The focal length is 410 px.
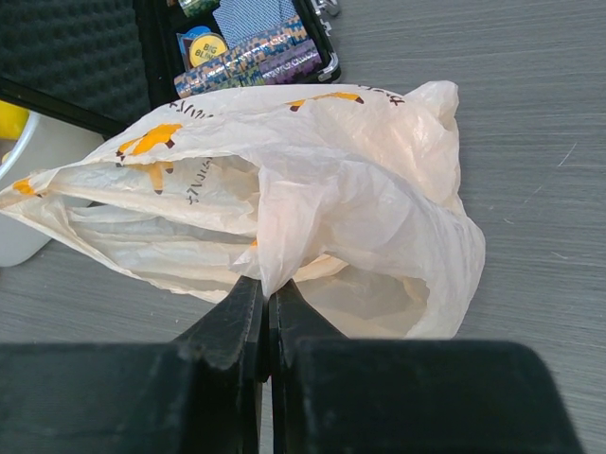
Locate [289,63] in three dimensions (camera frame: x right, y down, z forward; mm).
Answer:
(-16, -181, 454)

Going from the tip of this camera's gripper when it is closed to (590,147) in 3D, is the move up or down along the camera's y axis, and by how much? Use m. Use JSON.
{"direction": "up", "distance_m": 0.089}

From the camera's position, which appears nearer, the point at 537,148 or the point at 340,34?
the point at 537,148

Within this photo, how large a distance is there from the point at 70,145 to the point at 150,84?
0.13 m

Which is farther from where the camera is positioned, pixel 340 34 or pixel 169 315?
pixel 340 34

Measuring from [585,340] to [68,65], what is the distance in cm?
54.1

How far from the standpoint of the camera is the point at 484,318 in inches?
14.11

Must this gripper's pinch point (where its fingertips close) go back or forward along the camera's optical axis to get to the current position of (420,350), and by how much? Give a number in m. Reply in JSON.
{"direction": "back", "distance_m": 0.114}

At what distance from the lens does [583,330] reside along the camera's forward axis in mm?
337

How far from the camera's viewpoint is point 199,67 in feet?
1.61

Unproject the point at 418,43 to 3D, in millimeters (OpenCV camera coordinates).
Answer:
(128, -206, 466)

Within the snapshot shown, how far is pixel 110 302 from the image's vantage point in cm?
47.1

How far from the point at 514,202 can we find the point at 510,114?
9.2 cm

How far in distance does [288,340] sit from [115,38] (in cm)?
54.9

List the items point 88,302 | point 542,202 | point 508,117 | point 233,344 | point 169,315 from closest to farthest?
point 233,344, point 542,202, point 508,117, point 169,315, point 88,302

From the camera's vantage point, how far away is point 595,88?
0.40 m

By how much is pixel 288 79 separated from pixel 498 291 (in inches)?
11.97

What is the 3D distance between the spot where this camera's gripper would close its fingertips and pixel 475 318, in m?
0.27

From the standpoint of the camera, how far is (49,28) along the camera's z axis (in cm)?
41.2

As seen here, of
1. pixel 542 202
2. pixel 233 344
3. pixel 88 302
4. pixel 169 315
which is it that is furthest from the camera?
pixel 88 302

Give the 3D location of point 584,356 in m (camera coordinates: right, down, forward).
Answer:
(0.218, 0.101, 0.331)

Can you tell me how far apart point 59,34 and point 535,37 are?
498 millimetres

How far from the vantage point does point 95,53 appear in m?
0.46

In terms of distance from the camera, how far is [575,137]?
38.7cm

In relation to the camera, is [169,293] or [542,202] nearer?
[542,202]

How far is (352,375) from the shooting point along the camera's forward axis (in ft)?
0.11

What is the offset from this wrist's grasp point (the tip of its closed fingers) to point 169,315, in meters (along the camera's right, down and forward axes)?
(-0.134, 0.080, 0.293)
